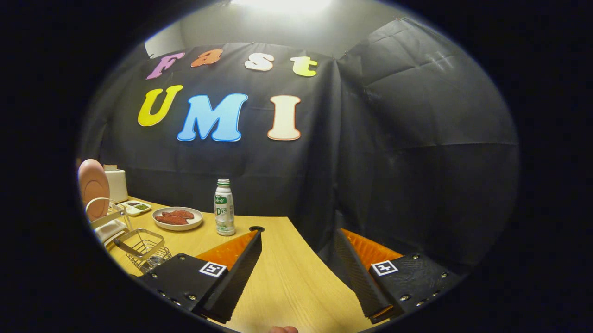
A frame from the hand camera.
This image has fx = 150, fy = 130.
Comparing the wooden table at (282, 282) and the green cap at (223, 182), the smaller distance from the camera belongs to the wooden table.
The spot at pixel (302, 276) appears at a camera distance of 216 millimeters.
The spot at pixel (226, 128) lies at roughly 652 millimeters from the camera.
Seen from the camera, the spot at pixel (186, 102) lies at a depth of 571 millimeters.
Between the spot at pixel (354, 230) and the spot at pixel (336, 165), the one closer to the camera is the spot at pixel (354, 230).
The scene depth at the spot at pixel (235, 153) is 666 millimeters.
